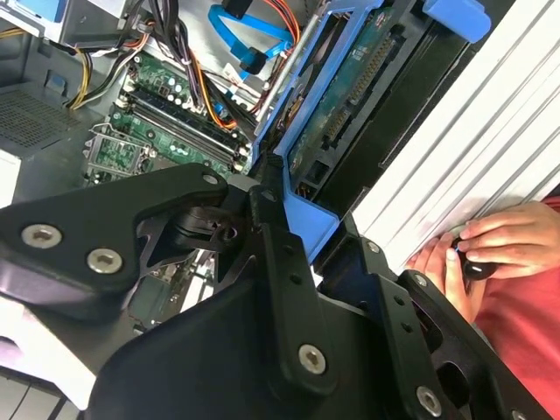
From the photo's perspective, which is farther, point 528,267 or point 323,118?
point 528,267

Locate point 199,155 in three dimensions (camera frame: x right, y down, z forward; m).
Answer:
(-0.098, -0.066, 0.428)

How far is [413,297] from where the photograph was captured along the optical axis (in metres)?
0.11

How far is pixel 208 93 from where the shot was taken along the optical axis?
350 millimetres

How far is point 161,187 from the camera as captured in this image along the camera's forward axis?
9.4 cm

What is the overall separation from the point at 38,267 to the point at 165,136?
384 mm

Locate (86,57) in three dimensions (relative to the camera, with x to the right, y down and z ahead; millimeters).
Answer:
(-198, -156, 353)

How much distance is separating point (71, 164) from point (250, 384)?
413 mm

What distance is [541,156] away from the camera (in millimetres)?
437

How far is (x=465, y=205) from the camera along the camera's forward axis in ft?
1.55

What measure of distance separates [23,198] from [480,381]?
37.9 centimetres

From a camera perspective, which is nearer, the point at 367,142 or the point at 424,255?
the point at 367,142

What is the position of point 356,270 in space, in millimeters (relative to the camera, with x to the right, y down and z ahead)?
(26, 21, 115)

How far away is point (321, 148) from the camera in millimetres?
129

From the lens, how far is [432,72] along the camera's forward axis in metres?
0.11

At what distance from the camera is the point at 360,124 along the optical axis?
0.12 m

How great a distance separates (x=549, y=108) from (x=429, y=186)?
0.16 m

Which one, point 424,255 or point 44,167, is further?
point 424,255

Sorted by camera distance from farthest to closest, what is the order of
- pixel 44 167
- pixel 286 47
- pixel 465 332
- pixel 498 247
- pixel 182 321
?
pixel 498 247
pixel 44 167
pixel 286 47
pixel 465 332
pixel 182 321

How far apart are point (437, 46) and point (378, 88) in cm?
2.1

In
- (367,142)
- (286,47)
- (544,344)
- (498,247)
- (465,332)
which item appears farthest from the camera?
(544,344)

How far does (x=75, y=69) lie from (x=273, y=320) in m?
0.44

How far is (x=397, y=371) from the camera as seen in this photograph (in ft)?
0.23
